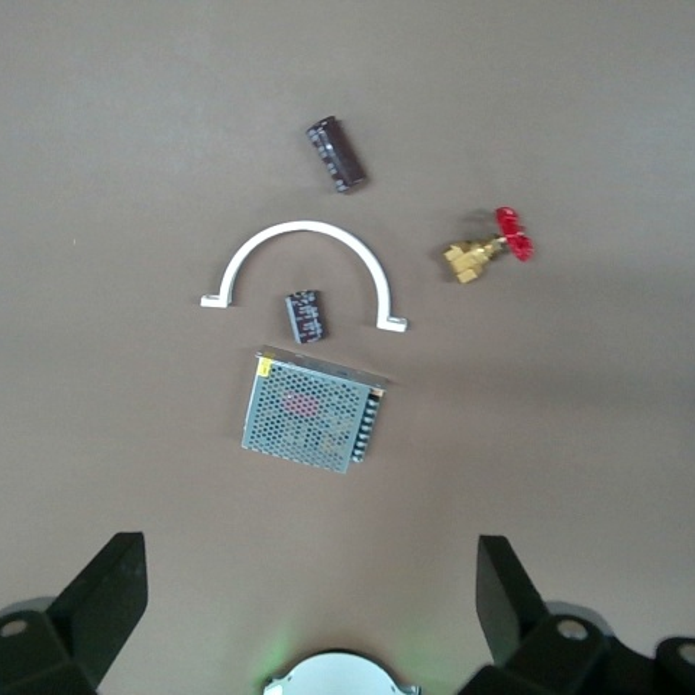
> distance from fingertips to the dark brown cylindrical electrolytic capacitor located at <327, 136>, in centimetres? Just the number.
41.3
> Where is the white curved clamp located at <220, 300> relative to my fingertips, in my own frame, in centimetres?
left 11.1; up 8.0; forward 38.2
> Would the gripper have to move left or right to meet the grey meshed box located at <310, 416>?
left
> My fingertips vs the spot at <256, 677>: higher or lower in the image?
higher
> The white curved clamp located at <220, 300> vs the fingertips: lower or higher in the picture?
higher
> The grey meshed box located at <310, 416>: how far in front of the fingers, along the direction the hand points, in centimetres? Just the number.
39.2
